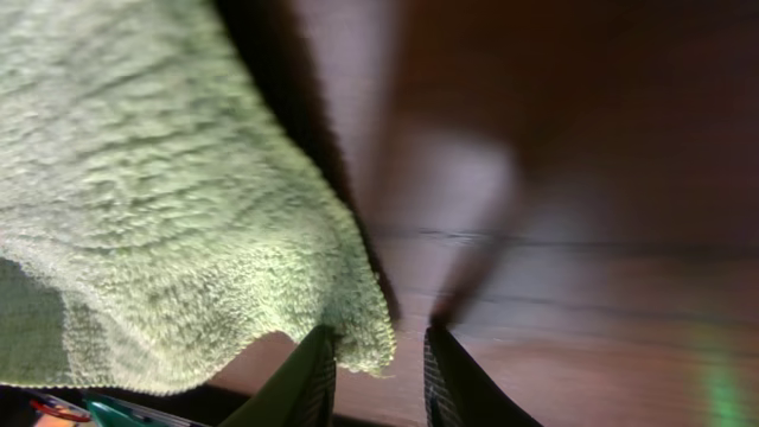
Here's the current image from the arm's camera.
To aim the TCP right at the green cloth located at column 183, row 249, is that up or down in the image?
Up.
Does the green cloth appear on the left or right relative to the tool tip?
Left.
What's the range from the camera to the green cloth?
~8.8 centimeters.
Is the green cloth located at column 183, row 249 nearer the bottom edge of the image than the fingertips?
No.
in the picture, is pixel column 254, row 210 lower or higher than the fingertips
Higher.
